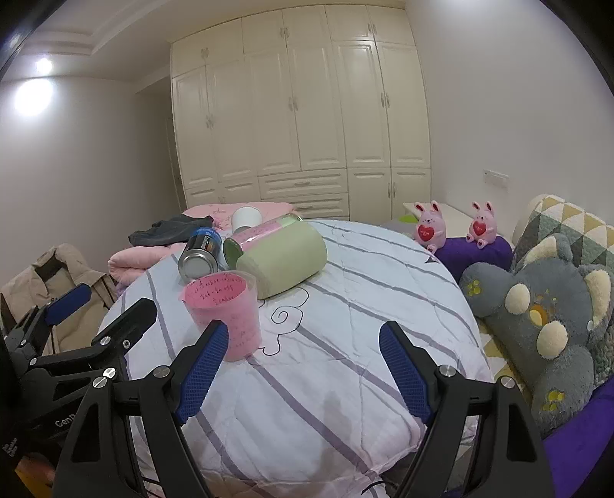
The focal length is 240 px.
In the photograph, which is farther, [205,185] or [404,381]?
[205,185]

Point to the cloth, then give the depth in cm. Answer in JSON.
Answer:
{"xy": [345, 345], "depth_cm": 20.8}

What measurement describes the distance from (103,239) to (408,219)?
3.006 metres

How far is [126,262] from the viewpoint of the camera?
993 millimetres

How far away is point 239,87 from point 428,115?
171.4cm

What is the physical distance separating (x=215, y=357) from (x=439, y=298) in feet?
0.840

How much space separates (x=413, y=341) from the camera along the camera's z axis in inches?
7.76

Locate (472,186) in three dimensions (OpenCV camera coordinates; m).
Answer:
(1.120, -0.500, 1.208)

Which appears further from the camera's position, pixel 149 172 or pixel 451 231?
pixel 149 172

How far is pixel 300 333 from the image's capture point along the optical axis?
0.756 ft

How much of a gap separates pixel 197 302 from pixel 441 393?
0.203 m

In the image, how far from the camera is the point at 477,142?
103.1 cm

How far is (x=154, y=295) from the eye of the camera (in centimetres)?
32.4

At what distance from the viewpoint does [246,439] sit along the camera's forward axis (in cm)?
13.0

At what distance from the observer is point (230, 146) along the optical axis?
6.275ft

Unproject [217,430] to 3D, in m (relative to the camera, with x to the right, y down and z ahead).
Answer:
(-0.063, 0.124, 0.135)

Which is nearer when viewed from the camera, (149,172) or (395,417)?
(395,417)

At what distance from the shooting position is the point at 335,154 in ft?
6.170
